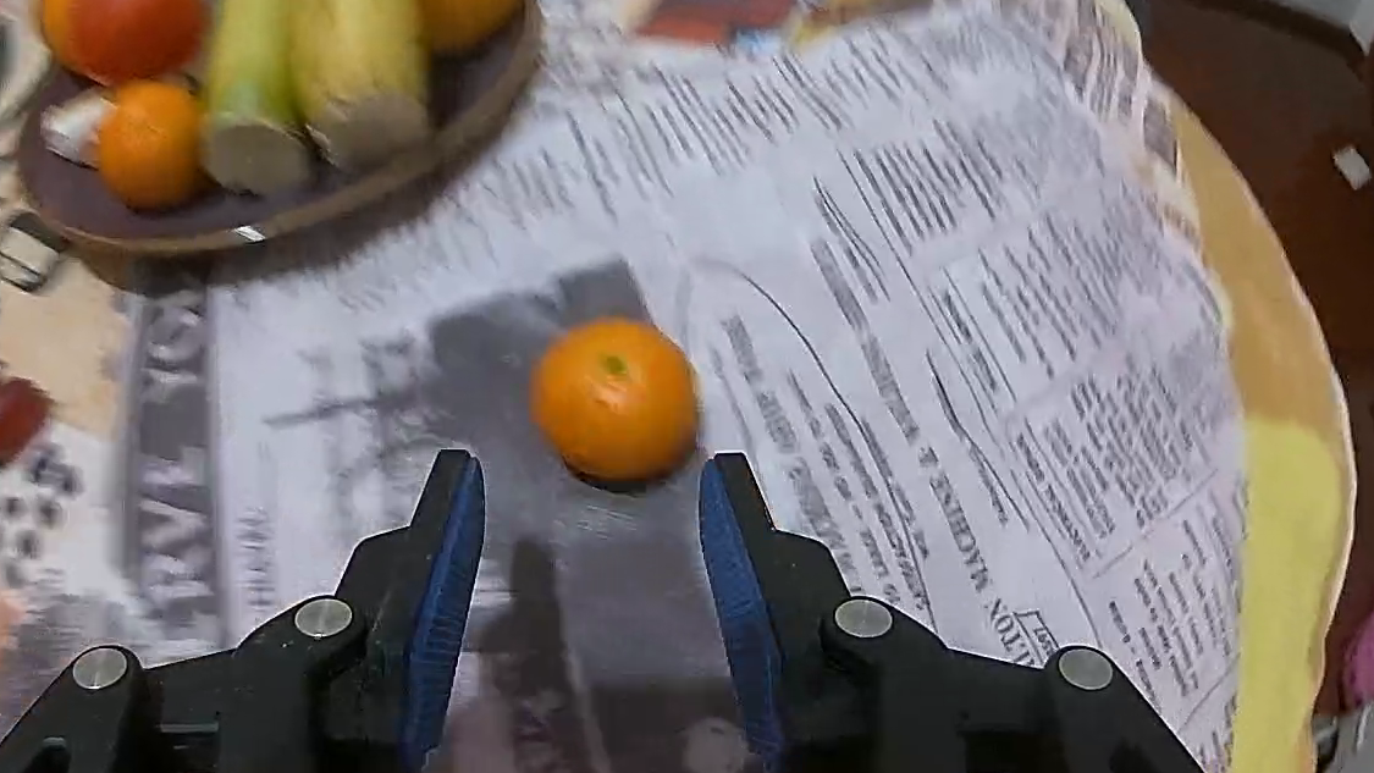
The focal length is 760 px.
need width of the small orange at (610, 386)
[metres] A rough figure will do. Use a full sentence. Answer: The width across the small orange at (610, 386) works out to 0.03 metres.
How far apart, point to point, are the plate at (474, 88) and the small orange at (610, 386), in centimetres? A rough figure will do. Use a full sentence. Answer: The straight-line distance between the plate at (474, 88) and the small orange at (610, 386) is 11 centimetres.
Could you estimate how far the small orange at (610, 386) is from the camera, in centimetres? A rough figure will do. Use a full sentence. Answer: Seen from the camera, the small orange at (610, 386) lies at a depth of 15 centimetres.
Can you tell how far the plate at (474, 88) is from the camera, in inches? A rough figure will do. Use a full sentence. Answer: Seen from the camera, the plate at (474, 88) lies at a depth of 9 inches.
